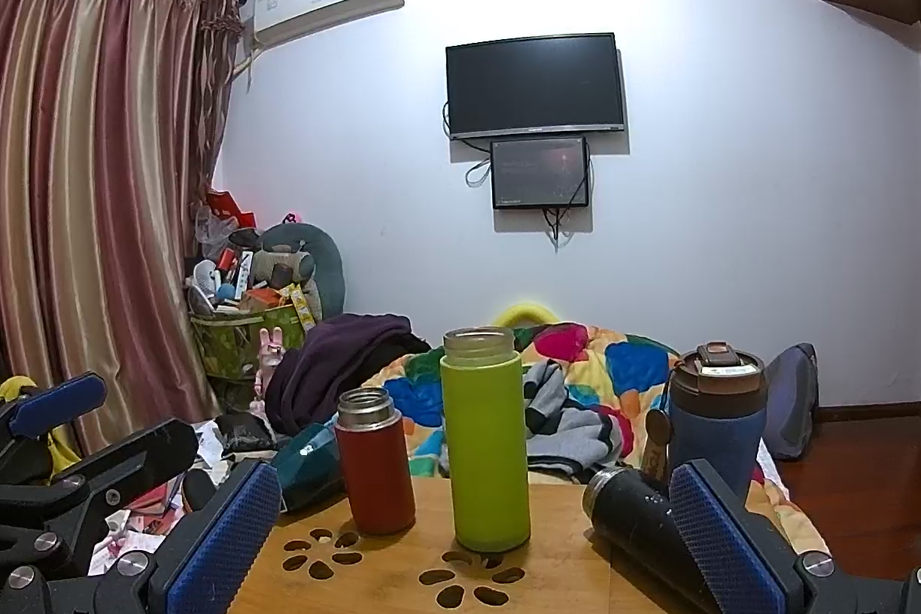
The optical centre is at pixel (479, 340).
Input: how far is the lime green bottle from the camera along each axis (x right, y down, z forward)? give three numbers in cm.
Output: (0.6, 2.3, 33.0)
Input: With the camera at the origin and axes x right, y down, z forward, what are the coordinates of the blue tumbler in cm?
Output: (17.5, 3.8, 29.6)
